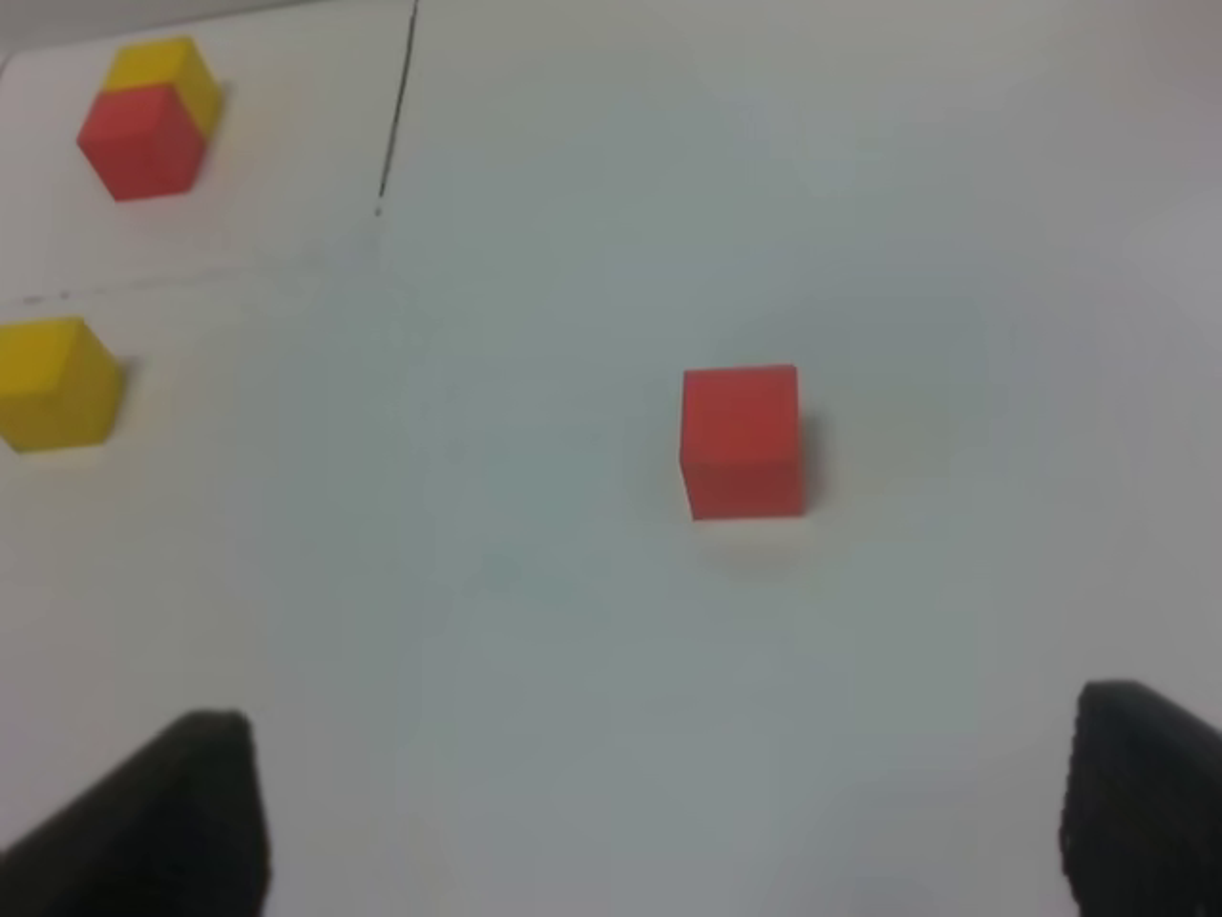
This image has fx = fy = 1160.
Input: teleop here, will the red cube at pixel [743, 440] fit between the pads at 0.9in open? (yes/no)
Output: no
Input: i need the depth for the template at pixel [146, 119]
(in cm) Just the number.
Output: 57.1
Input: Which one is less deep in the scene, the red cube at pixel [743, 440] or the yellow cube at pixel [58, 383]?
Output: red cube
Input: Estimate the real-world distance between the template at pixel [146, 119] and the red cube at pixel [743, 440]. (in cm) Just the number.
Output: 36.0
